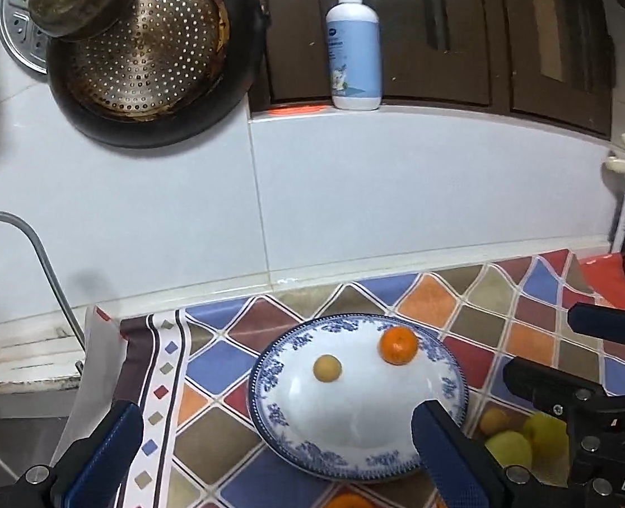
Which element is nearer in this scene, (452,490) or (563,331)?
(452,490)

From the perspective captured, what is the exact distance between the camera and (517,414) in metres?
0.274

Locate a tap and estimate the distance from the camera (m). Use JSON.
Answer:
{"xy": [44, 261], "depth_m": 0.259}

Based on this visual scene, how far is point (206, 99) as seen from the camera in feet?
0.969

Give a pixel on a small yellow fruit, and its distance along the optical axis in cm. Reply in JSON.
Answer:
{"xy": [327, 368], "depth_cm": 32.7}

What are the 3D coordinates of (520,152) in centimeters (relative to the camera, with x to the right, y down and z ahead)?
(30.7, -15.9, 42.7)

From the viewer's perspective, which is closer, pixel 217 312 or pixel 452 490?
pixel 452 490

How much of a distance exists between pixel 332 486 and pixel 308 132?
0.346 metres

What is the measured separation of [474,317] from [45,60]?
60.7 centimetres

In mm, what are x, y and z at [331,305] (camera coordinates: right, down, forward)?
(24, 63, 422)

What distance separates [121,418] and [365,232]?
1.251 feet

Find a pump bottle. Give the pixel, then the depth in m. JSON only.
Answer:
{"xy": [354, 50], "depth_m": 0.339}

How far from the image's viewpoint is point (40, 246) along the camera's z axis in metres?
0.253

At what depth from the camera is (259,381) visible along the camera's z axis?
32.3 cm

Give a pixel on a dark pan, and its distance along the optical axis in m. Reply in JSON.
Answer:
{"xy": [153, 50], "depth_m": 0.252}

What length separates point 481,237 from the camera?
47.5 centimetres

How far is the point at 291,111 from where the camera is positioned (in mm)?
380

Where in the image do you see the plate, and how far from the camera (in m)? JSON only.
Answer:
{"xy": [357, 431], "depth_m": 0.276}

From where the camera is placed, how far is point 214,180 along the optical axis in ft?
1.197

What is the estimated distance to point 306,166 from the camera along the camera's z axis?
1.249 ft

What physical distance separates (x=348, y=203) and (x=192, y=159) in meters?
0.186

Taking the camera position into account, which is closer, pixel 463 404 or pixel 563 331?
pixel 463 404
